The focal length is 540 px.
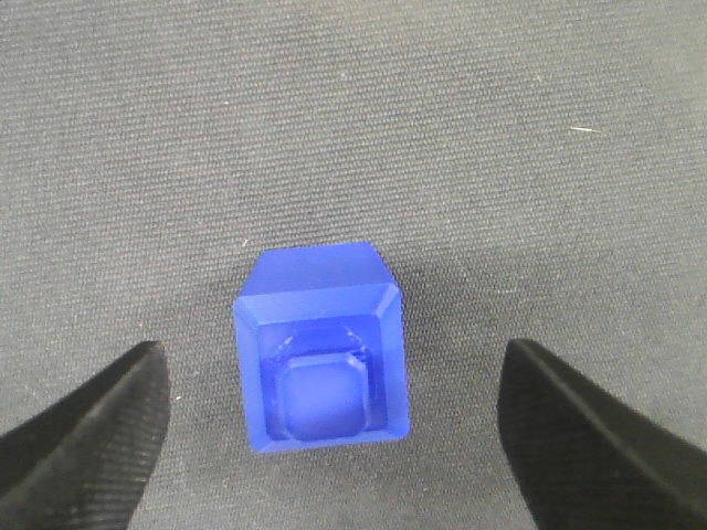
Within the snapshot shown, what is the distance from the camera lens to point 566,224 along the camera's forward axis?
22.3 centimetres

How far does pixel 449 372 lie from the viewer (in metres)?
0.23

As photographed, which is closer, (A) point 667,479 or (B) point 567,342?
(A) point 667,479

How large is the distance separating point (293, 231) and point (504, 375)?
116 millimetres

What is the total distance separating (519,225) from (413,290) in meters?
0.05

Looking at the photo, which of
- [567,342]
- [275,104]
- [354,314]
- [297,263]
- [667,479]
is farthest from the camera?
[567,342]

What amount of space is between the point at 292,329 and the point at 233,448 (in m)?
0.10

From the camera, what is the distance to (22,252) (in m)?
0.21

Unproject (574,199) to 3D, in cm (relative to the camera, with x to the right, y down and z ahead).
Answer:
(9.4, -1.7, 22.2)

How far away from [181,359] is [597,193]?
0.593 feet

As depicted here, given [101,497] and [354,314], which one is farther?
[354,314]

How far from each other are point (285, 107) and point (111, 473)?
152 mm

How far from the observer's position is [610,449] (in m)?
0.08

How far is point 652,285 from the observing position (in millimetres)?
229

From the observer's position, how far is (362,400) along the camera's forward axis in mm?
147

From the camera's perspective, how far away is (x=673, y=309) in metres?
0.23

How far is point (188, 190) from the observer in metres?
0.21

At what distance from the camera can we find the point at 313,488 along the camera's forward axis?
234 mm

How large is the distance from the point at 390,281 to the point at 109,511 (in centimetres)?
9.2

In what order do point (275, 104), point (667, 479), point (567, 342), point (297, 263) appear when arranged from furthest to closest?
point (567, 342) > point (275, 104) > point (297, 263) > point (667, 479)

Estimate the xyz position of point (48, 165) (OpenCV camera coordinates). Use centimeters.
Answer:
(-11.1, -2.9, 20.8)

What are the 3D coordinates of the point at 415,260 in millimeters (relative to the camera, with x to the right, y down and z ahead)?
(30, 8, 222)

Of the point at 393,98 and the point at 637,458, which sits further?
the point at 393,98
